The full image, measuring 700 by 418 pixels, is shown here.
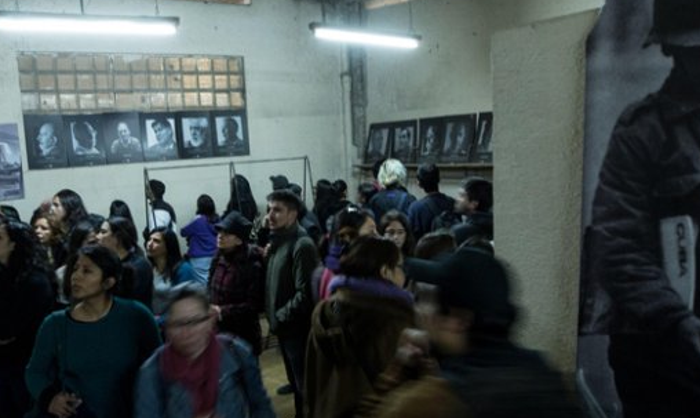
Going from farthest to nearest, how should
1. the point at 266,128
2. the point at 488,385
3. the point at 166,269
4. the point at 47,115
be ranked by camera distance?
the point at 266,128 → the point at 47,115 → the point at 166,269 → the point at 488,385

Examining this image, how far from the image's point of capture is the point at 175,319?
2.16m

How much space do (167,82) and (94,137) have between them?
135 cm

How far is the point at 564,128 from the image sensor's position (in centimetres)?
235

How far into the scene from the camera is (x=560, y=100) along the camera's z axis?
2348 mm

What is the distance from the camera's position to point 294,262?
3615 mm

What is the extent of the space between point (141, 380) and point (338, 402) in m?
0.78

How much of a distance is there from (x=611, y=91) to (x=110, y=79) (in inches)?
295

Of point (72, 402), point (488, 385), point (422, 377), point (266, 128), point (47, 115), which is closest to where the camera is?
point (488, 385)

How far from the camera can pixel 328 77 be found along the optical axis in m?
10.3

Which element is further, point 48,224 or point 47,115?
point 47,115

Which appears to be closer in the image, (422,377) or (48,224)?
(422,377)

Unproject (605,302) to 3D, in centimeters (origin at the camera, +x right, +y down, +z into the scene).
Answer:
(91, 34, 227)

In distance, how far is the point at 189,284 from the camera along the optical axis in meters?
2.34

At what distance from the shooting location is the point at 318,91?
10.2 m

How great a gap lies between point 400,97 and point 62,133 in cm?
502

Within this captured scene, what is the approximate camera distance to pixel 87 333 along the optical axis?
96.1 inches

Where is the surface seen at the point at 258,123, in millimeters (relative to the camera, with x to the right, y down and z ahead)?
(-1494, -1345, 9581)

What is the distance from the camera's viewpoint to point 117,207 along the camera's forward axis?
6751mm

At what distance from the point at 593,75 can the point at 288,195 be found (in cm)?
198

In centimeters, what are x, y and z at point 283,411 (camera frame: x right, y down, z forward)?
(-55, 163, 475)

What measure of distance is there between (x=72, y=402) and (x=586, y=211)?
2189 millimetres

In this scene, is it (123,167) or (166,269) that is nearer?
(166,269)
